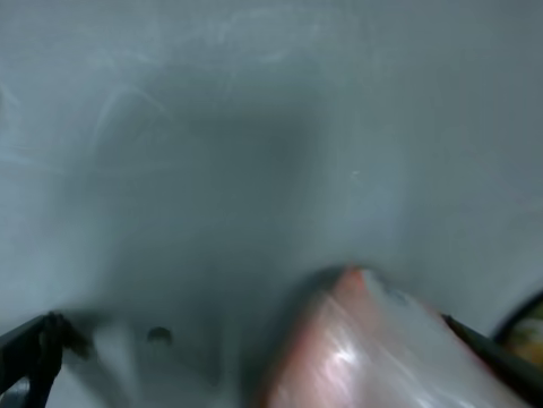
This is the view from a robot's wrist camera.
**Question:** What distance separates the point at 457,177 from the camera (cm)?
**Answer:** It's 10.2 cm away.

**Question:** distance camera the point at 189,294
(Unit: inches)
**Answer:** Looks like 3.9 in.

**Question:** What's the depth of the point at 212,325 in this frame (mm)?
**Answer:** Around 102 mm.

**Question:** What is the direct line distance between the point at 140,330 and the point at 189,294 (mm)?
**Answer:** Approximately 18 mm.

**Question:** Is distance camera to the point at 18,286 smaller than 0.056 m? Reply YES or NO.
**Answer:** NO

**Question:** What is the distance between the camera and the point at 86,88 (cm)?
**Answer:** It's roughly 8.0 cm from the lens.

